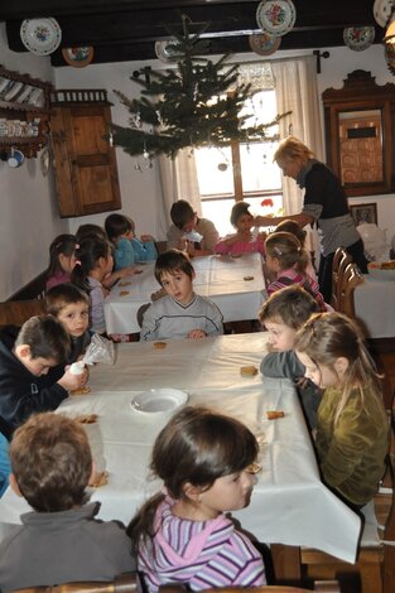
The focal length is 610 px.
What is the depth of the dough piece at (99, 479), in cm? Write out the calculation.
Endpoints: (90, 480), (108, 480)
True size ≈ 5.1 cm
Size in pixels = 108 − 90 = 18 px
Distance = focal length × true size / size in pixels = 610 × 5.1 / 18 = 172.8 cm
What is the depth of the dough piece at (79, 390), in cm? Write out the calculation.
Endpoints: (71, 394), (89, 387)
True size ≈ 7.7 cm
Size in pixels = √((89 − 71)² + (394 − 387)²) = 19 px
Distance = focal length × true size / size in pixels = 610 × 7.7 / 19 = 247.2 cm
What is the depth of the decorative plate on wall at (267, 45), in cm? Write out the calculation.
Endpoints: (248, 41), (281, 41)
True size ≈ 32.5 cm
Size in pixels = 281 − 248 = 33 px
Distance = focal length × true size / size in pixels = 610 × 32.5 / 33 = 600.8 cm
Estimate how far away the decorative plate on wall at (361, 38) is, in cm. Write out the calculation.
Endpoints: (343, 38), (375, 38)
True size ≈ 32.3 cm
Size in pixels = 375 − 343 = 32 px
Distance = focal length × true size / size in pixels = 610 × 32.3 / 32 = 615.7 cm
